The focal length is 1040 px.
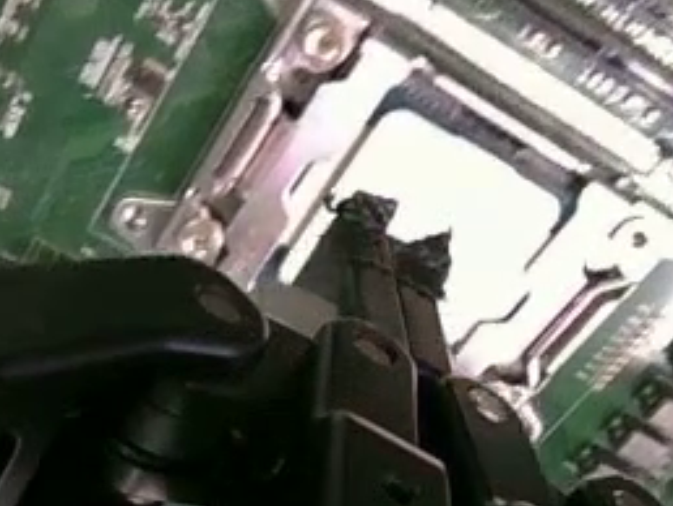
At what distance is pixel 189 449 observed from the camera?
4.25 inches

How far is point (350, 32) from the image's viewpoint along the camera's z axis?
0.598 ft

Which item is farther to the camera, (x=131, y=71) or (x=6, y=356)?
(x=131, y=71)

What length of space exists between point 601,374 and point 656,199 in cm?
4.1

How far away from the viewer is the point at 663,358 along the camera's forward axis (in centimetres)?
21.6

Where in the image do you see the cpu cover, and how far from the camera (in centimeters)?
(303, 40), 18.1 centimeters

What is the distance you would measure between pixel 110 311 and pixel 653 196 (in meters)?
0.13

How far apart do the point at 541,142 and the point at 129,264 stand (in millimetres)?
103

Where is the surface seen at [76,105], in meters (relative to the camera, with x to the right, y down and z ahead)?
(-0.049, -0.027, 0.195)

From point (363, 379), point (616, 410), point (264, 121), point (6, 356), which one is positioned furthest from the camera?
point (616, 410)

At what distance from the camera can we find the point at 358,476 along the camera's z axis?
0.294 feet

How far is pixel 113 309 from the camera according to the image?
0.10 m

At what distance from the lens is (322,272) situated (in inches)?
6.06

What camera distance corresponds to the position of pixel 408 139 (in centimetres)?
18.8

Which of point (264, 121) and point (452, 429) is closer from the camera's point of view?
point (452, 429)

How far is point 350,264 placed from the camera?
0.15 m

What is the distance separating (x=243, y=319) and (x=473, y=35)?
0.09m

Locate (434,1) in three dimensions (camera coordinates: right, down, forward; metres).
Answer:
(0.017, -0.043, 0.182)
